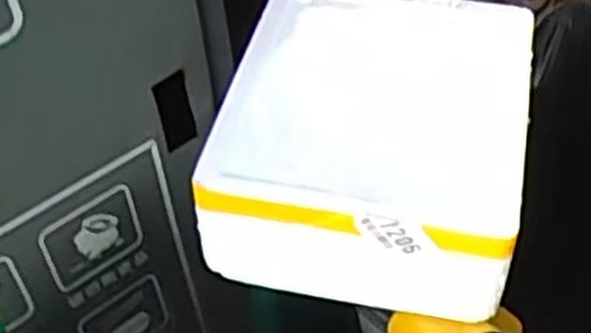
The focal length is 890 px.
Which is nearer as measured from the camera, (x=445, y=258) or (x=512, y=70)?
(x=445, y=258)

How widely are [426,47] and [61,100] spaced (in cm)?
36.9

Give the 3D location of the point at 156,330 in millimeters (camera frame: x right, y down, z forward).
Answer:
(-172, 203, 1127)

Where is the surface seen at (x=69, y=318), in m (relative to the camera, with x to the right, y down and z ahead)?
(-0.246, 0.166, 0.992)

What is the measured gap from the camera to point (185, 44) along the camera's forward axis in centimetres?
90.0

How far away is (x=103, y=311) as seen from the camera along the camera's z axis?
3.451 ft

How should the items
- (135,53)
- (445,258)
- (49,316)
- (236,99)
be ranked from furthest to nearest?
1. (49,316)
2. (135,53)
3. (236,99)
4. (445,258)

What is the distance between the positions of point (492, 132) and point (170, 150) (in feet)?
1.370

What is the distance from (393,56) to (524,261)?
0.420 m

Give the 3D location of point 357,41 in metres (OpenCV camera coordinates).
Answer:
(0.051, -0.103, 0.729)

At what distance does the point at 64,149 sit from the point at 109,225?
110 millimetres

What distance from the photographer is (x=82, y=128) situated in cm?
89.9

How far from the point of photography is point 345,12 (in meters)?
0.742

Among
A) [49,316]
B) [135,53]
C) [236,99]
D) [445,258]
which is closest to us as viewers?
[445,258]

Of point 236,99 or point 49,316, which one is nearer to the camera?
point 236,99

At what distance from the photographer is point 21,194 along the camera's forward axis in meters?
0.905

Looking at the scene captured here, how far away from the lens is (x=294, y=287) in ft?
2.158

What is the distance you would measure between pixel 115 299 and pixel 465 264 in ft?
1.821

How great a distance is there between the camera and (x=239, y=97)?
0.670 m

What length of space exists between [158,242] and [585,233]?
1.605ft

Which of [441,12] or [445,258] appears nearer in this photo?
[445,258]

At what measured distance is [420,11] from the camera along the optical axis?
2.426ft

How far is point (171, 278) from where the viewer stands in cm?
109.4
